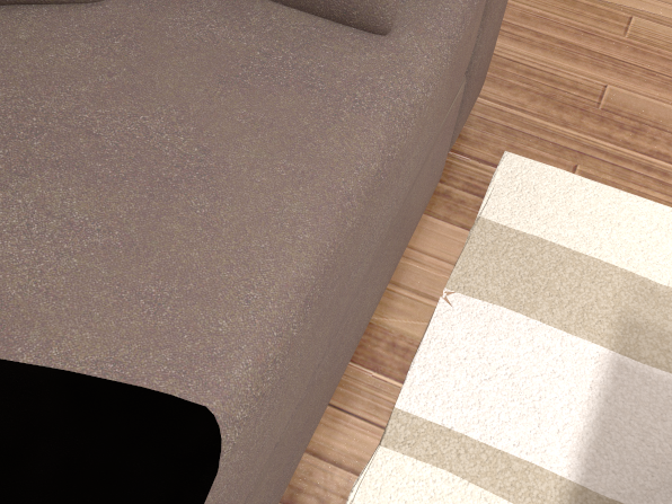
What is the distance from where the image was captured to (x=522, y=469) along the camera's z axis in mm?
1473

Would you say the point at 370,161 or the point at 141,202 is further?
the point at 370,161

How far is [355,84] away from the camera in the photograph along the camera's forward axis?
1.14 metres

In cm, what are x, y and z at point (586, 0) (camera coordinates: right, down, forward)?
(56, -56, 222)

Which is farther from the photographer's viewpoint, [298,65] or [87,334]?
[298,65]

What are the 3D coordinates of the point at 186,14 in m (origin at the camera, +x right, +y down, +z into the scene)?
(-0.18, -0.28, 1.16)

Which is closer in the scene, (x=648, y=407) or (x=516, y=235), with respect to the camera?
(x=648, y=407)

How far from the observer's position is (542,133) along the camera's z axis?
193 cm

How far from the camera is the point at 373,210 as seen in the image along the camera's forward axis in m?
1.12

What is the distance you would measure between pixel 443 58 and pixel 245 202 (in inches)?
14.7

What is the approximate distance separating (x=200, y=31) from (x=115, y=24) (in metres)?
0.10

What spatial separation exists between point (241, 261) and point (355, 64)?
32cm

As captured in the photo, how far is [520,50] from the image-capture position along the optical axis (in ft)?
6.86

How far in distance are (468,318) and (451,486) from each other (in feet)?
0.99

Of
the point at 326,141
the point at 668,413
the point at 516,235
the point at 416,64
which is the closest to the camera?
the point at 326,141

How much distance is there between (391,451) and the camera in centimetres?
147

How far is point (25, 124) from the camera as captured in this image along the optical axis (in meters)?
1.02

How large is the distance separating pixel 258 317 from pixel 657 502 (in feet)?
2.64

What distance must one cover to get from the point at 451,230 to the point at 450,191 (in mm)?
94

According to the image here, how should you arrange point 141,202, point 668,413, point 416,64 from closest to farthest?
point 141,202 → point 416,64 → point 668,413

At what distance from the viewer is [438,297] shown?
5.45 ft

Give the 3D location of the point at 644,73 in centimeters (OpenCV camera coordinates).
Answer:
(64, -37, 208)

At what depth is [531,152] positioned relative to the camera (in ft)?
6.23
